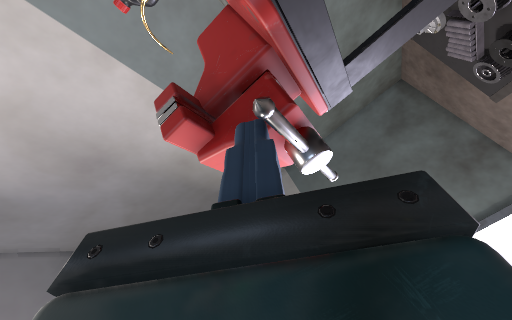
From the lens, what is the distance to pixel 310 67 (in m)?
0.24

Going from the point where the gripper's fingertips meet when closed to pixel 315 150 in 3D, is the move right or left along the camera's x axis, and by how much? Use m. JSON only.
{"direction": "right", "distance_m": 0.046}

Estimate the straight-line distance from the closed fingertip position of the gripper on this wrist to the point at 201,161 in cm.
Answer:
6.5

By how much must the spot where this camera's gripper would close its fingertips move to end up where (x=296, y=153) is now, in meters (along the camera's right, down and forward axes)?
(0.033, 0.014, 0.018)

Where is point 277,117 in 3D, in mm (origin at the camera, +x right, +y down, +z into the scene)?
(12, -24, 122)

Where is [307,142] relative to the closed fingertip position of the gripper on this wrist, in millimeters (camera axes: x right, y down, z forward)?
(40, 6, 10)

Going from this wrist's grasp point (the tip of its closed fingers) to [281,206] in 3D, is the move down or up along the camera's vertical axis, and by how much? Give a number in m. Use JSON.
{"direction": "down", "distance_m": 0.032}

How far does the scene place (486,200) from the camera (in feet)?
4.39

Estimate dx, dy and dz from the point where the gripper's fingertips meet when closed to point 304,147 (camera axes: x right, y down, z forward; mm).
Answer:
(37, 9, 7)

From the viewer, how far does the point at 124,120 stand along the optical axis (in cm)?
107.8

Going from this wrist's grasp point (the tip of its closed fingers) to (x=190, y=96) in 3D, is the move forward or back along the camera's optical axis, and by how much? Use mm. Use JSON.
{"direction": "forward", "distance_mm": 49}

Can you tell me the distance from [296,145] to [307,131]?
2.6cm

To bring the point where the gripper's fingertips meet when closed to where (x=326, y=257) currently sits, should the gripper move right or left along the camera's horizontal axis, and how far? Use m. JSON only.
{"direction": "right", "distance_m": 0.018}

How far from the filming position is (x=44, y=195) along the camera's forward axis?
3.967 feet

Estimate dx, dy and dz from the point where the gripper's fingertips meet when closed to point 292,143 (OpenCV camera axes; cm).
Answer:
(2.7, 0.7, -0.2)

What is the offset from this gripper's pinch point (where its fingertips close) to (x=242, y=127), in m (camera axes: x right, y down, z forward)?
(-0.007, -0.002, -0.013)

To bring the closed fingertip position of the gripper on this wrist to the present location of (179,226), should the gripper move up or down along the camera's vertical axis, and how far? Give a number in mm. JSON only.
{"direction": "down", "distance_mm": 39}

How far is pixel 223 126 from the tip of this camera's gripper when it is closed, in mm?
44

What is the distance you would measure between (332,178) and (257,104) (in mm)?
151
